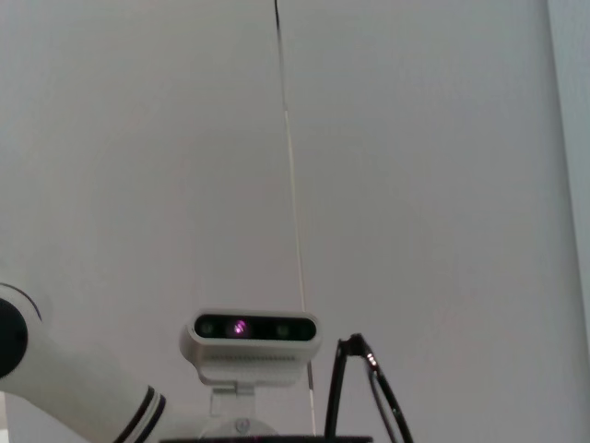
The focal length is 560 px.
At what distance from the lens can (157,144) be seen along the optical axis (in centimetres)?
78.3

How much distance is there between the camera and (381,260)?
814 millimetres

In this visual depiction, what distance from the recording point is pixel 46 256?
0.758m

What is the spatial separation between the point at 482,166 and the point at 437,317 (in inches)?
9.15

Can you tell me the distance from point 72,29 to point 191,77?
0.170 m

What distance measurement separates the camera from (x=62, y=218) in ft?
2.502

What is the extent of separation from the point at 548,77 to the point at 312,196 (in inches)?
15.37

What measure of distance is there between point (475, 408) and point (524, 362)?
10.0cm

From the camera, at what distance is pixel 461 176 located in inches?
32.67

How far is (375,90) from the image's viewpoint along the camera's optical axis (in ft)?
2.688

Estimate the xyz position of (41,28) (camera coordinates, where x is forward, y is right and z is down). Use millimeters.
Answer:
(766, -352, -265)

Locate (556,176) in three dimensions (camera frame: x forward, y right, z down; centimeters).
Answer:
(83.6, 37.8, -6.8)

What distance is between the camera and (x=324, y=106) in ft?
2.664

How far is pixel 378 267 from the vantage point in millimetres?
813
